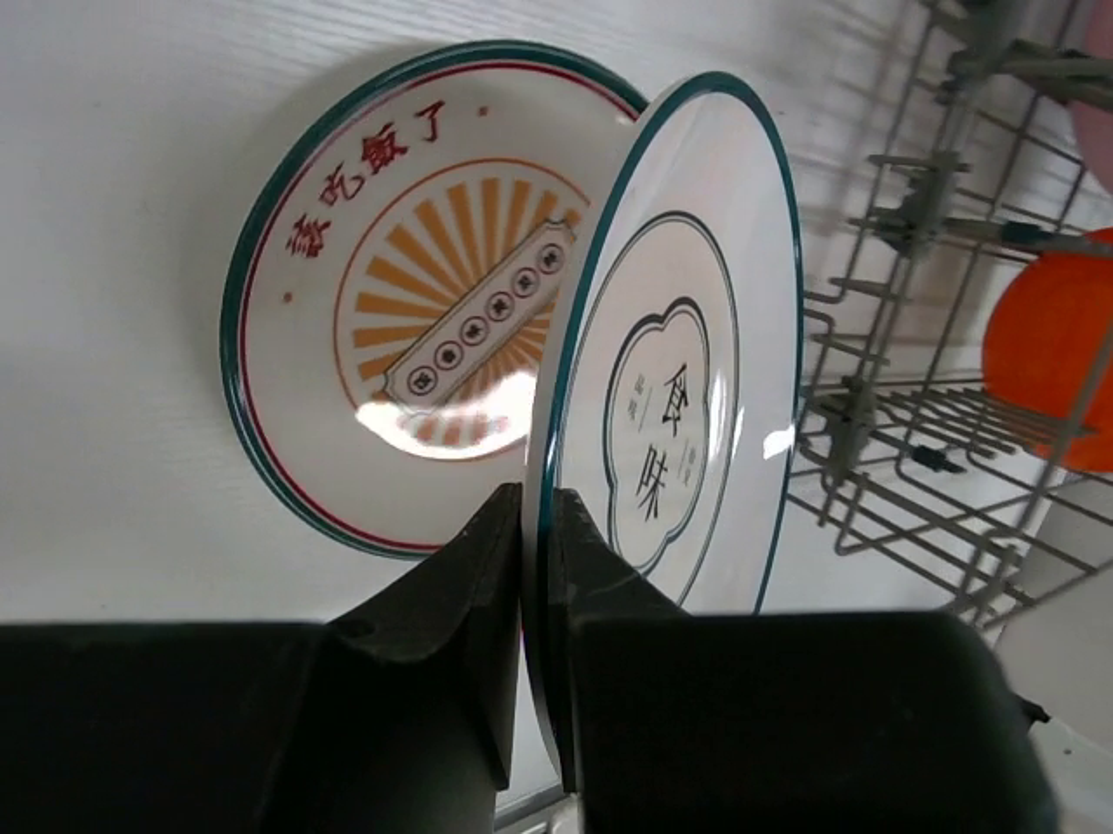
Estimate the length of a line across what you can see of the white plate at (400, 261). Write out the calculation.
Physical size ~ 18.6 cm
Opposite edges: (322, 530), (484, 42)
Size in pixels = sqrt((484 - 322)**2 + (530 - 42)**2) = 514 px
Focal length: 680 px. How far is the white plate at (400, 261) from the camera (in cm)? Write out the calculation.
Depth = focal length * physical size / size in pixels = 680 * 18.6 / 514 = 24.6 cm
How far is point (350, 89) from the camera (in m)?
0.212
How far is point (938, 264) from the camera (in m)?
0.460
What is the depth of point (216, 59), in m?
0.190
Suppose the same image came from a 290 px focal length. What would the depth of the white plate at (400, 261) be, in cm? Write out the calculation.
Depth = focal length * physical size / size in pixels = 290 * 18.6 / 514 = 10.5 cm
